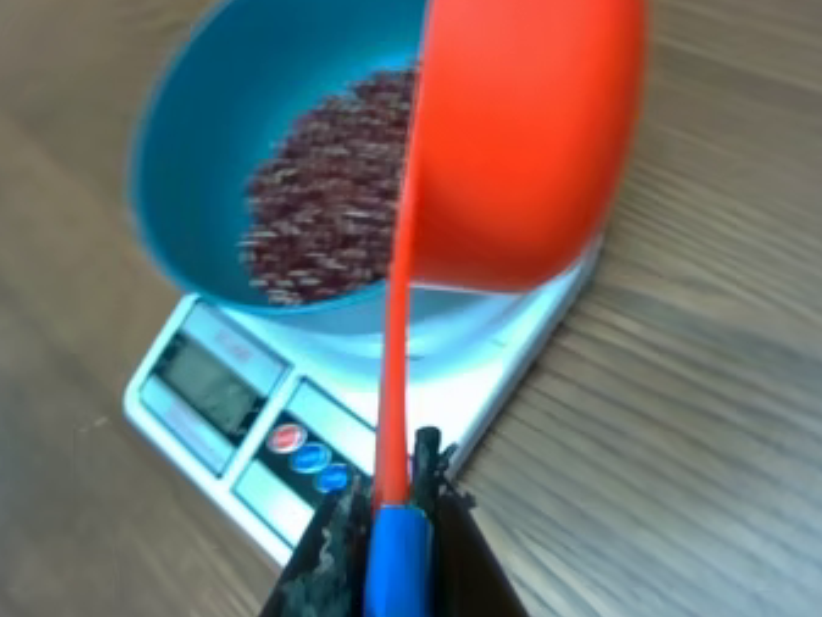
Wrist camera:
What is the current distance between the fingertips and the orange scoop at (530, 59)? -> The fingertips are 6.3 centimeters from the orange scoop at (530, 59).
Current distance from fingertips to the scale at (254, 384)? -> My estimate: 25.3 centimeters.
What move in the plane normal to the approach direction makes the tool tip face the blue bowl at (318, 23) head-on? -> Move 4.5 centimeters to the left and 1.5 centimeters up to align with the blue bowl at (318, 23).
how far in front of the tool tip is the blue bowl at (318, 23), along the approach -> About 28.3 centimeters along the axis.
